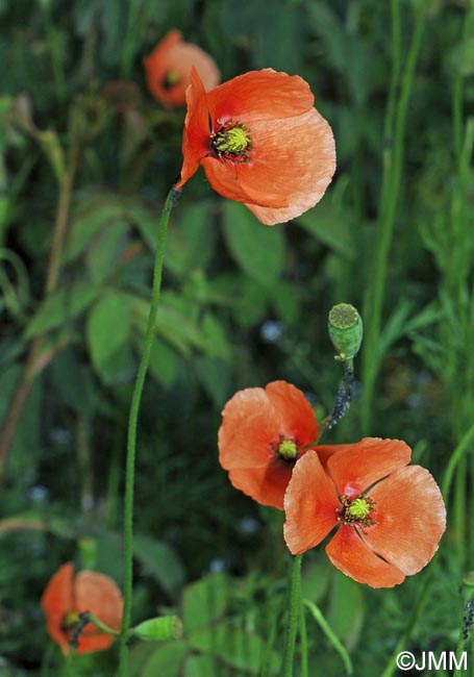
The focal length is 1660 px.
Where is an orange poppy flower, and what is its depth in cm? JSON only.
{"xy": [366, 510], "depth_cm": 44.8}
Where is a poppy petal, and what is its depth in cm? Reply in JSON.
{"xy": [279, 168], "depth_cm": 45.8}
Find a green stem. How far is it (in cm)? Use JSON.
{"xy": [131, 430], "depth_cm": 46.0}
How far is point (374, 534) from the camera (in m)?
0.45
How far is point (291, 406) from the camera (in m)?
0.47
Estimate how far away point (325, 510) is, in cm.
44.7
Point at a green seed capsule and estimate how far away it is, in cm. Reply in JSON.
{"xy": [345, 329], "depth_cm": 43.7}
